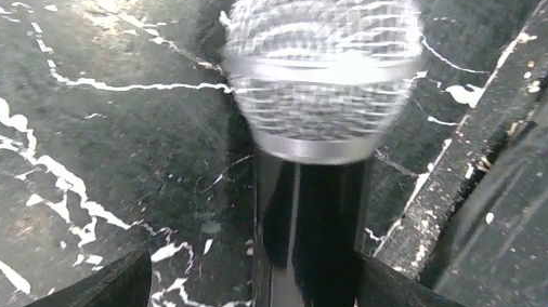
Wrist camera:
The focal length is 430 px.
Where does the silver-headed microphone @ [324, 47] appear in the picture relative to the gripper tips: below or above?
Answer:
above
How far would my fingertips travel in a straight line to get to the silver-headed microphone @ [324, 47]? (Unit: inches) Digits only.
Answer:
3.0
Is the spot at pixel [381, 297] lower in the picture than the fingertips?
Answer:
yes
